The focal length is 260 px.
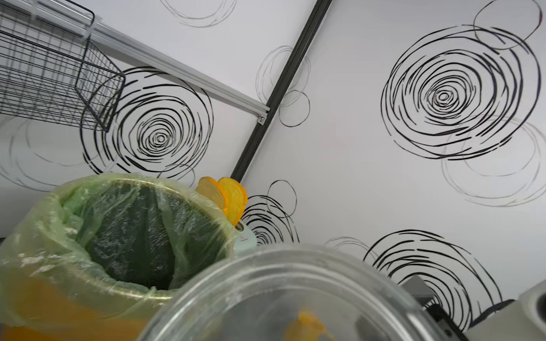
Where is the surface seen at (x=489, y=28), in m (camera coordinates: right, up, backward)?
(0.507, 0.311, -0.581)

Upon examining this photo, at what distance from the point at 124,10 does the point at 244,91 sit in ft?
1.184

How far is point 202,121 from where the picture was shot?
76.4 cm

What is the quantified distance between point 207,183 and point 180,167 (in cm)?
20.0

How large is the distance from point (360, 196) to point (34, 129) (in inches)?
28.71

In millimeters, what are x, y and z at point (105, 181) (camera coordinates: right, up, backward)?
(-230, -15, -380)

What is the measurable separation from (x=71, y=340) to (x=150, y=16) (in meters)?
0.518

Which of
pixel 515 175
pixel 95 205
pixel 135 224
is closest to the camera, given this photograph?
pixel 95 205

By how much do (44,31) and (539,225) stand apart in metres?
0.952

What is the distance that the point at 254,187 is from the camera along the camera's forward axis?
0.932m

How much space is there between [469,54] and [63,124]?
901 millimetres

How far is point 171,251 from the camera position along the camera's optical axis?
447 mm

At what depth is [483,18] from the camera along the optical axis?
0.589 meters

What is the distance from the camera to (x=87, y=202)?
0.365m

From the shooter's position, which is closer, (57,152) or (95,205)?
(95,205)

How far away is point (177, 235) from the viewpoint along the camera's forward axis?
440mm

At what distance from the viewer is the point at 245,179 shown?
37.87 inches

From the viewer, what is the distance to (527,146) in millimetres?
523

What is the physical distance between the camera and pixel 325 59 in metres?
0.819

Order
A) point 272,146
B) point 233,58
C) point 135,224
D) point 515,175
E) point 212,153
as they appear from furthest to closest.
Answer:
point 272,146 → point 212,153 → point 233,58 → point 515,175 → point 135,224

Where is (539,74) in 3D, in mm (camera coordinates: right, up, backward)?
(570, 192, -523)

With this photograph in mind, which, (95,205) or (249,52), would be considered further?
(249,52)

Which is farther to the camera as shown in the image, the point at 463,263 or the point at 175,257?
the point at 463,263
